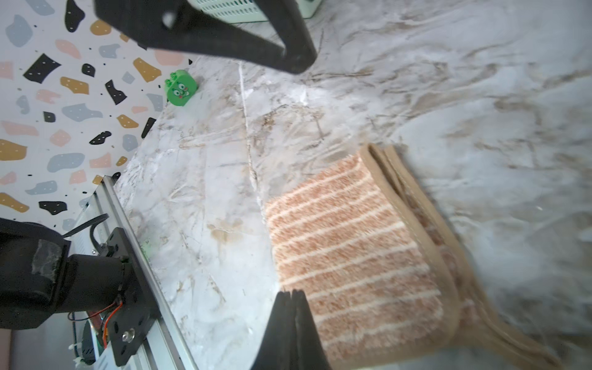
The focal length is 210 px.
- extra camera distance point (76, 37) compared to point (159, 279): 12.4cm.
- point (524, 228) distance from viewpoint: 12.5cm.
- distance camera to point (84, 84): 42.3cm.
- point (187, 336) range from camera: 21.6cm.
